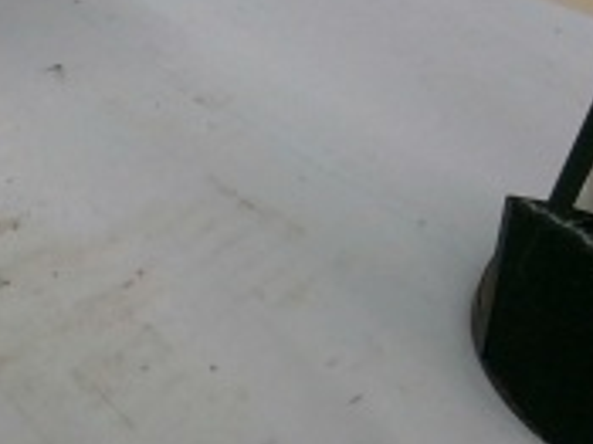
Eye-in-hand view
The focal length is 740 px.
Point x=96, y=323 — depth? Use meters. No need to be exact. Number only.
0.24
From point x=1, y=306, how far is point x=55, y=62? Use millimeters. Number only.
162
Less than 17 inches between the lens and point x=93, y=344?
yes
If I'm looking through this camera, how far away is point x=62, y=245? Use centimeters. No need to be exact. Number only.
26
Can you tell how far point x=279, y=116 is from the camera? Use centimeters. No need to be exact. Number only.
34
